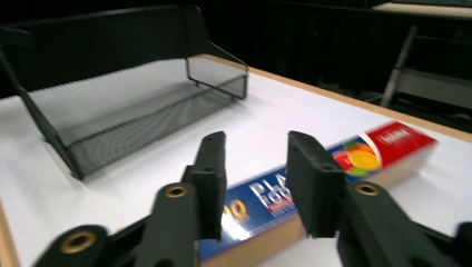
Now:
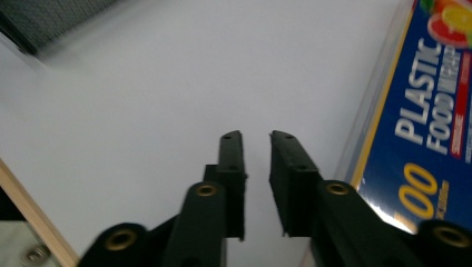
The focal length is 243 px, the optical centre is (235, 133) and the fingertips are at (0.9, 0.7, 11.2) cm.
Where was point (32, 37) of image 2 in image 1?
[85, 166]
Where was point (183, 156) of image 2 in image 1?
out of view
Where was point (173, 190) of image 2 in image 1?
out of view
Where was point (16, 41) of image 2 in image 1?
[71, 168]
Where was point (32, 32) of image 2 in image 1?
[87, 163]
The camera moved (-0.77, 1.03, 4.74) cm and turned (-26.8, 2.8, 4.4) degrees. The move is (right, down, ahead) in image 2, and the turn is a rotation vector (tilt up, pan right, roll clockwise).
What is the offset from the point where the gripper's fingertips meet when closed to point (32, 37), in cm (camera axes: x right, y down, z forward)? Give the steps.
Same point in image 1: (85, 166)
Lens distortion: small
With the camera's turn undone = (85, 166) rotated by (26.8, -2.8, -4.4) degrees = (61, 62)
Parallax in x = 61 - 32 = 29 px
Pixels from centre = 61 - 235 = -174 px
Depth = (focal length × move right - pixels from centre × move ahead) / parallax = (243 × (-0.77) - (-174) × 4.74) / 29 = (-187.11 - (-824.76)) / 29 = 637.65 / 29 = 22.0 cm
Right of the camera ≈ -18.6 cm
Down from the camera ≈ -8.8 cm
Offset = (right, down, depth) - fingertips = (-18.6, -8.8, 22.0) - (0.9, 0.7, 11.2) = (-19.5, -9.5, 10.8) cm
Between the fingers? no
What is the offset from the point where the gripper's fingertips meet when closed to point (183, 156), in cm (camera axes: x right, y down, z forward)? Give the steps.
Same point in image 1: out of view, so can't triangulate
Estimated depth ≈ 18.7 cm
Right of the camera = (x - centre x) × depth / focal length = (183 - 235) × 18.7 / 243 = -4.0 cm
Down from the camera = (y - centre y) × depth / focal length = (156 - 133) × 18.7 / 243 = 1.8 cm
Offset = (right, down, depth) - fingertips = (-4.0, 1.8, 18.7) - (0.9, 0.7, 11.2) = (-4.9, 1.1, 7.5) cm
Between the fingers? no
